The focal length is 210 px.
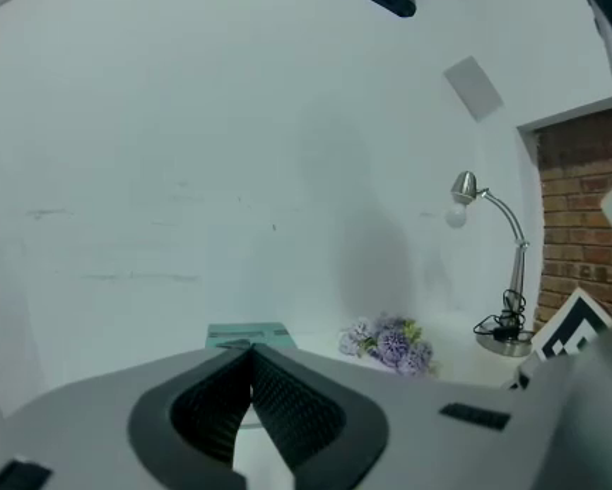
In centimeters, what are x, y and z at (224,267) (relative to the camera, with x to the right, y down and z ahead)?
(-17.1, 4.9, 42.4)

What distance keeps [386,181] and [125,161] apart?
2.089 feet

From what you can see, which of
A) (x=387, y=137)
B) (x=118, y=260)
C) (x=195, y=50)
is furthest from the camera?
(x=387, y=137)

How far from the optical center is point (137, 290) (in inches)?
14.05

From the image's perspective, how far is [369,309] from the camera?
558 millimetres

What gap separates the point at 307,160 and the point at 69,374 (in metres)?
0.829

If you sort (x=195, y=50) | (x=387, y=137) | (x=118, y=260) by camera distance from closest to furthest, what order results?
(x=118, y=260), (x=195, y=50), (x=387, y=137)

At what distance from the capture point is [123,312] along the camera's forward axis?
34.5 cm

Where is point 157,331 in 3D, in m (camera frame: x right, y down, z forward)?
(-0.317, 0.196, 0.375)

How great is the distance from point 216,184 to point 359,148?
1.199ft

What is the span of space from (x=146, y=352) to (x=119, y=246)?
25.4 centimetres

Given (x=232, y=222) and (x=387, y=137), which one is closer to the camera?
(x=232, y=222)

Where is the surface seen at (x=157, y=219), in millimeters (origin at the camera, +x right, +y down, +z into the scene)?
(-303, -54, 369)

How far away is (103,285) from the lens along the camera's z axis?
32.7 cm

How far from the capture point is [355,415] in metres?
0.051

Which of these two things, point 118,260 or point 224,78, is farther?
point 224,78

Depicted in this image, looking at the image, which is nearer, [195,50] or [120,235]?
[120,235]

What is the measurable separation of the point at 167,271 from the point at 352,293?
436mm

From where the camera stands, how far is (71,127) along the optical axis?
269 millimetres

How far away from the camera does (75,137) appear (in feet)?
0.911

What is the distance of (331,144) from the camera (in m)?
0.503

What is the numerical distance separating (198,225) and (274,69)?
43.3 centimetres

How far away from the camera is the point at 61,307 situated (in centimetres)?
28.2
